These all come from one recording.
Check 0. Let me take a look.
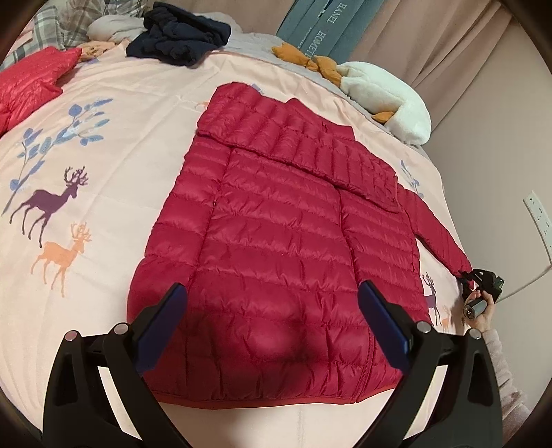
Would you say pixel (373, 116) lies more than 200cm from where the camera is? No.
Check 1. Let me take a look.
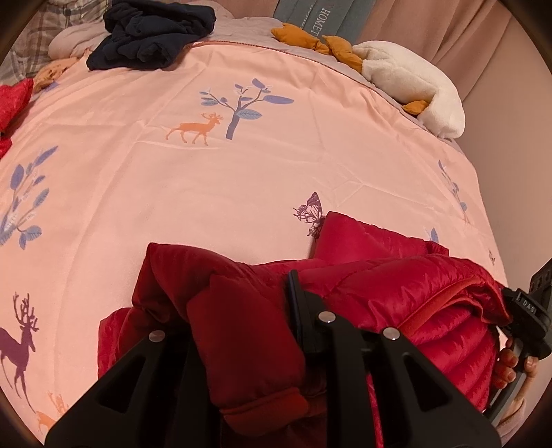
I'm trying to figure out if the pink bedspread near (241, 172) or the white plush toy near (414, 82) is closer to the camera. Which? The pink bedspread.
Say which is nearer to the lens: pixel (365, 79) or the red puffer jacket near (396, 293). The red puffer jacket near (396, 293).
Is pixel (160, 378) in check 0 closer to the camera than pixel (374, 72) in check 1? Yes.
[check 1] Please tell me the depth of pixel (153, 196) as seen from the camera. Approx. 17cm.
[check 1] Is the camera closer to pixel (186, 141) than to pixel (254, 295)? No.
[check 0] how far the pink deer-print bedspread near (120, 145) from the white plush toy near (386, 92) Approx. 88cm.
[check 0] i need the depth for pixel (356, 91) Approx. 68cm.
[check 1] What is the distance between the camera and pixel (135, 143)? Approx. 19cm.
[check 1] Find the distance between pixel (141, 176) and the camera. Approx. 18cm.
